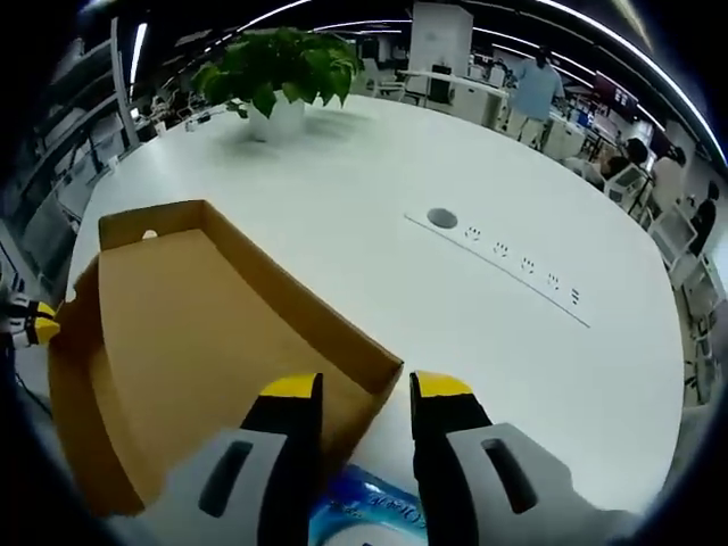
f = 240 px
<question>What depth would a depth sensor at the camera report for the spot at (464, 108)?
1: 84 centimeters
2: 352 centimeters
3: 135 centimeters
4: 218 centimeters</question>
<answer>4</answer>
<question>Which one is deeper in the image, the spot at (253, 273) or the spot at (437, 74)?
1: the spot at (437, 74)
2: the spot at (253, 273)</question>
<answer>1</answer>
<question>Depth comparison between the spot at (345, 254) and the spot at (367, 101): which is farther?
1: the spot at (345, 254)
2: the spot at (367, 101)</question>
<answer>2</answer>
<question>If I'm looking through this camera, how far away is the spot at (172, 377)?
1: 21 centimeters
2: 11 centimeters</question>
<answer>2</answer>
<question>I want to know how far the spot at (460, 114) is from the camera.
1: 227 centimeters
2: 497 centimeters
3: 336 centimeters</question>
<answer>1</answer>
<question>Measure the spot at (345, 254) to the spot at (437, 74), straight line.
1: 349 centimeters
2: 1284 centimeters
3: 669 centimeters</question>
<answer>1</answer>
